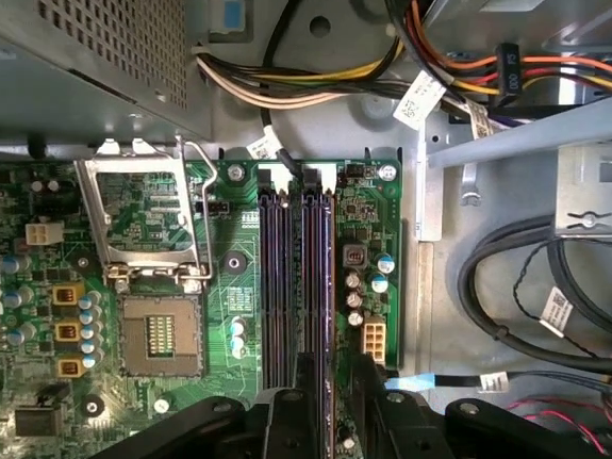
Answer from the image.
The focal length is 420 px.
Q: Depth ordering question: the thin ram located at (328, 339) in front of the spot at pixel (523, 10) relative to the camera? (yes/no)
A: No
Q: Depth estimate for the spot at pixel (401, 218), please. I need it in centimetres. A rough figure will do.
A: That's 21cm.
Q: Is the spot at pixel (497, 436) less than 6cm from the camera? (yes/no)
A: No
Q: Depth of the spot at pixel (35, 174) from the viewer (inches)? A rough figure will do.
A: It's about 8in away.
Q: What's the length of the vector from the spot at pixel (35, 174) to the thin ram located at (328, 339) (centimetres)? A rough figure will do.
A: Straight line: 16cm.
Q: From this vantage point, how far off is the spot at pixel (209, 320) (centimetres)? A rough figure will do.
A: 21cm.
